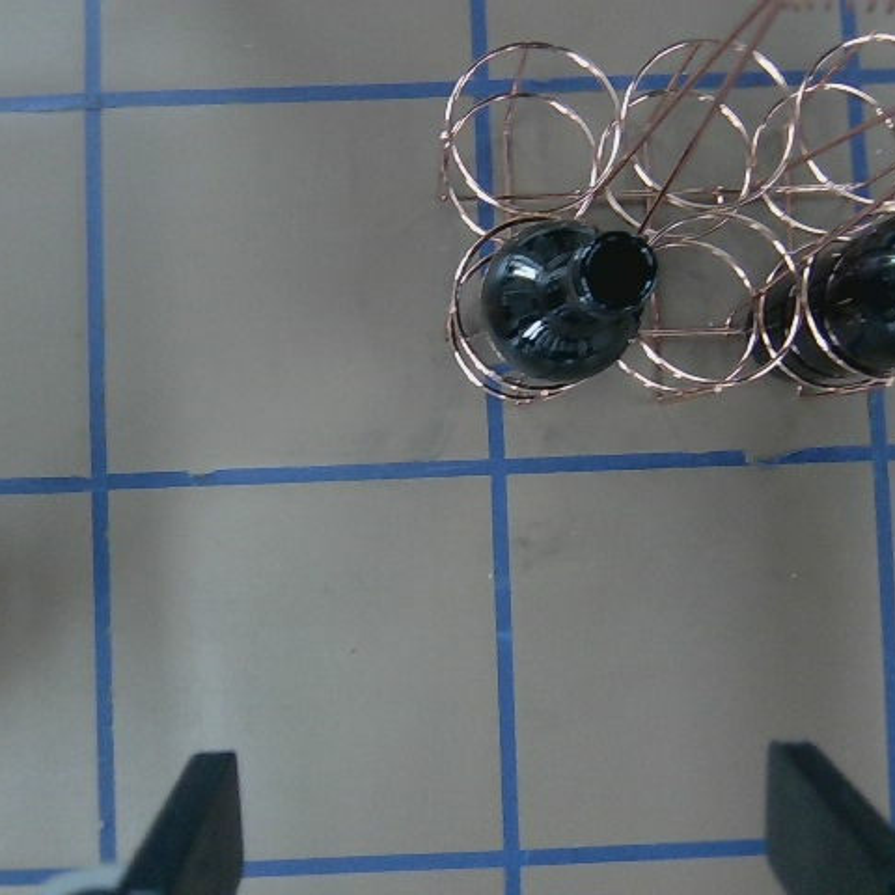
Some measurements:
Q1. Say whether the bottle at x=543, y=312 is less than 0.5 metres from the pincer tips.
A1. Yes

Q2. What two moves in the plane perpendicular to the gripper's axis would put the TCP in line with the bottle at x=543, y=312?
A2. 0.033 metres right; 0.091 metres up

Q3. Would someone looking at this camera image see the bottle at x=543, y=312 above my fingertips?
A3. Yes

